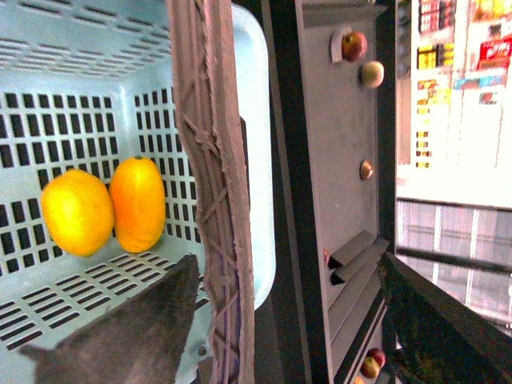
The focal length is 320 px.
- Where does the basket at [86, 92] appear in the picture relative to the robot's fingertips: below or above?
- Above
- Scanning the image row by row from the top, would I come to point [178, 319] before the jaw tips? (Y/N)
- N
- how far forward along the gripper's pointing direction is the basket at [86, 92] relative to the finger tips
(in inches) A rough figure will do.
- About 11 inches
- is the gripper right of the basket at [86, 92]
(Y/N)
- Y
